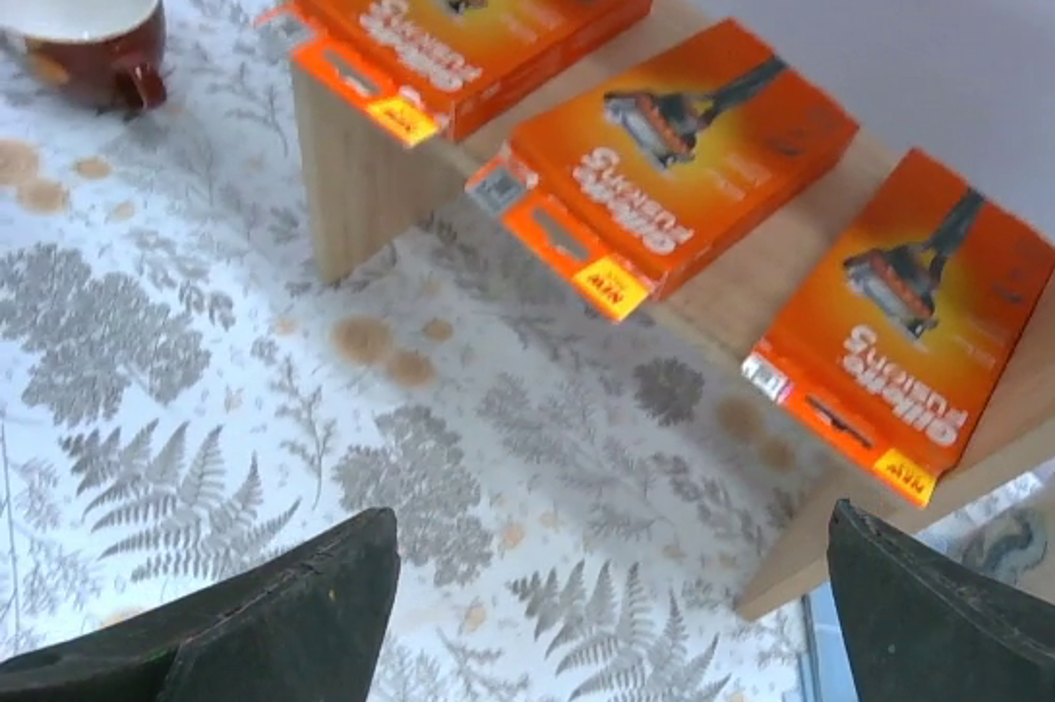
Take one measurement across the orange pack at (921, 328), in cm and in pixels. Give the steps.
True span ≈ 9.9 cm
Edge pixels: (825, 256), (995, 384)
Apparent span = sqrt((995 - 825)^2 + (384 - 256)^2) = 213 px
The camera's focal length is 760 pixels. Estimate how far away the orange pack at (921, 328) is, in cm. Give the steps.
Distance from the camera = focal length * true span / apparent span = 760 * 9.9 / 213 = 35.3 cm
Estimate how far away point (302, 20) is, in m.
0.349
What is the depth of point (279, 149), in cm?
59.9
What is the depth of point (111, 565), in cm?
43.6
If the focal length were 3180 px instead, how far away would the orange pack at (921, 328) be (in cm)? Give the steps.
Distance from the camera = focal length * true span / apparent span = 3180 * 9.9 / 213 = 147.8 cm
